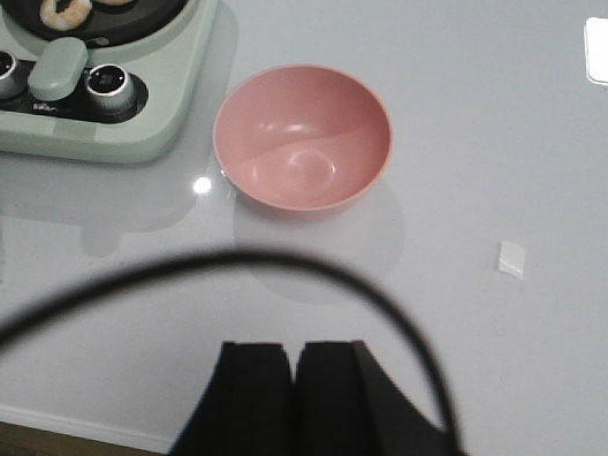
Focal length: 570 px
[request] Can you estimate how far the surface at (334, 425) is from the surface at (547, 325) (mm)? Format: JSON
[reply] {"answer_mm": 374}
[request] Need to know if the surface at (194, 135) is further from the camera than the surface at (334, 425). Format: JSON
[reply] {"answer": true}
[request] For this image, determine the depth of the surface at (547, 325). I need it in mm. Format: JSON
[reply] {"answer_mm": 417}
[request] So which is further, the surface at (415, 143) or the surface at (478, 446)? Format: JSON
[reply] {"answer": "surface at (415, 143)"}
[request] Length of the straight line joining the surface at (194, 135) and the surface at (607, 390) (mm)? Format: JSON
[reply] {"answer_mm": 369}
